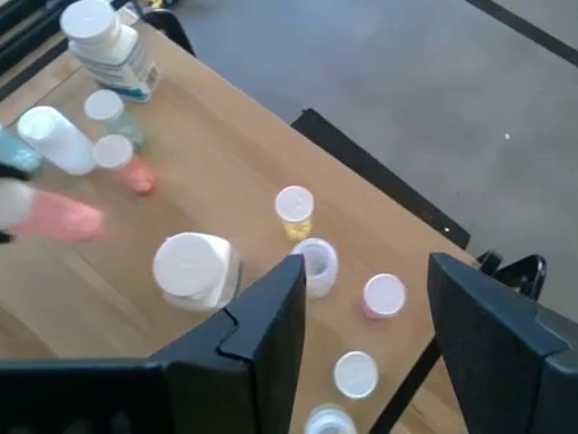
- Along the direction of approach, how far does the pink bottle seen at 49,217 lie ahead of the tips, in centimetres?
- 12.8 centimetres
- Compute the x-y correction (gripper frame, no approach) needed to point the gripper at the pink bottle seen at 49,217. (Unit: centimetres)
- left: 17.6 centimetres; down: 4.1 centimetres
